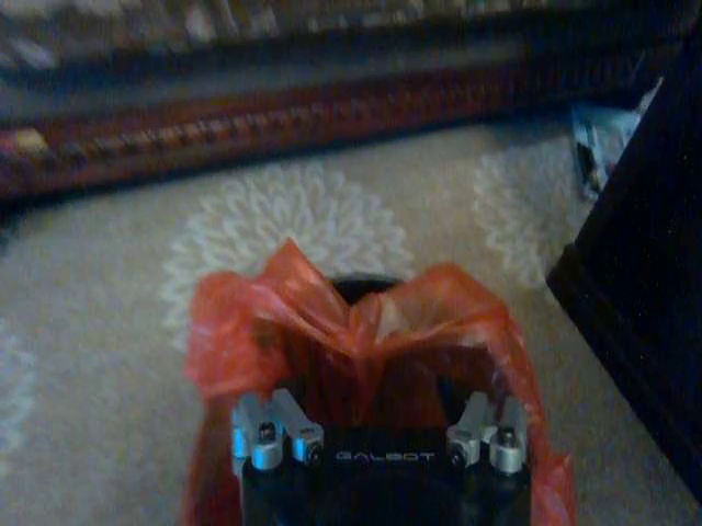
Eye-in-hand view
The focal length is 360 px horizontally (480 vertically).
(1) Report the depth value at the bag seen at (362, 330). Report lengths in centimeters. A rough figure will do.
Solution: 23
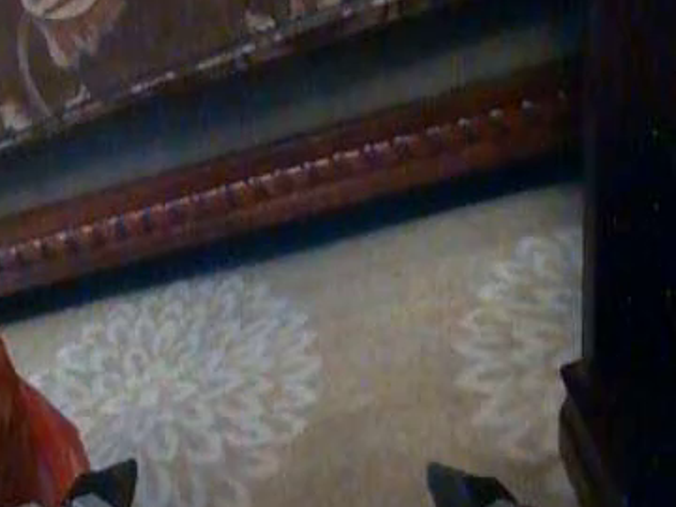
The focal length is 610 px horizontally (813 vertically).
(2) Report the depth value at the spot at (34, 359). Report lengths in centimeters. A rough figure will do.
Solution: 88
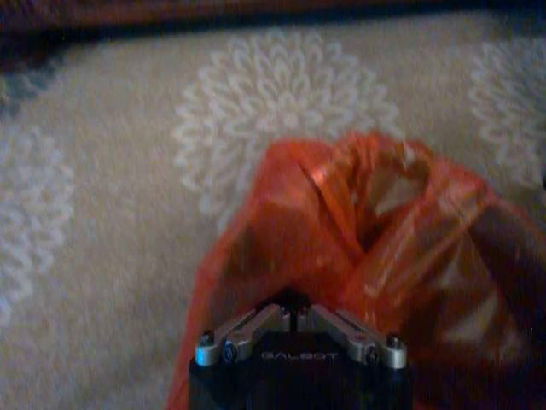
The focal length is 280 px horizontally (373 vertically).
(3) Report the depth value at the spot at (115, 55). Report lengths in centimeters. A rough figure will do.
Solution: 60
